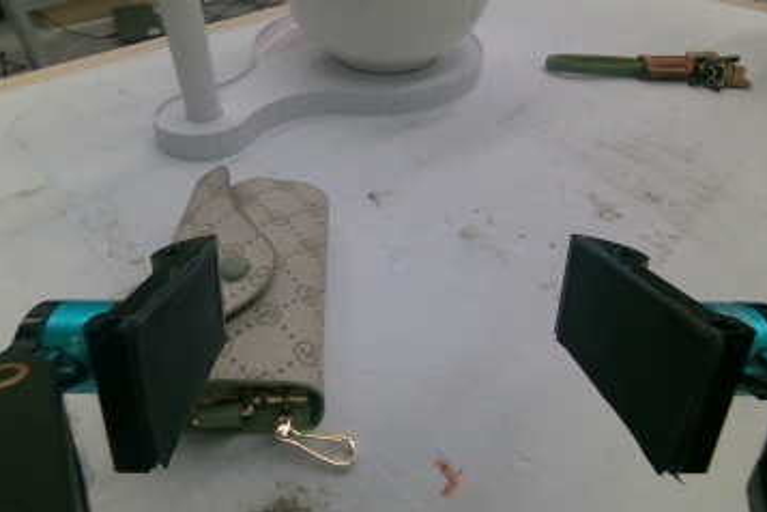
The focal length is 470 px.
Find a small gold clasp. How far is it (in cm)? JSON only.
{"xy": [284, 431], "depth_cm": 14.3}
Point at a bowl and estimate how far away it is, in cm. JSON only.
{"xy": [385, 37], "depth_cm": 27.2}
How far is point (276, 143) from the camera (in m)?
0.27
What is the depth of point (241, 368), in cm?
13.6
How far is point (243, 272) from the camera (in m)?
0.15
